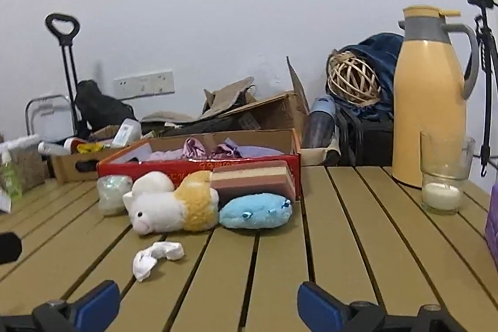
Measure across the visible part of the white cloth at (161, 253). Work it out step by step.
Physical span: about 5.9 cm
Opposite edges: (132, 271), (180, 243)
Span in the image = sqrt((180 - 132)^2 + (271 - 243)^2) = 56 px
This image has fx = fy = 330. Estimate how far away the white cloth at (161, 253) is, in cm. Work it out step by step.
Depth = focal length * physical span / span in the image = 330 * 5.9 / 56 = 34.8 cm
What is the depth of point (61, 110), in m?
1.311
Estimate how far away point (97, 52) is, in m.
1.191
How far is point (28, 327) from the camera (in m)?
0.080
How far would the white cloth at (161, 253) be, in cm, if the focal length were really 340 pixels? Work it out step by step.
Depth = focal length * physical span / span in the image = 340 * 5.9 / 56 = 35.8 cm
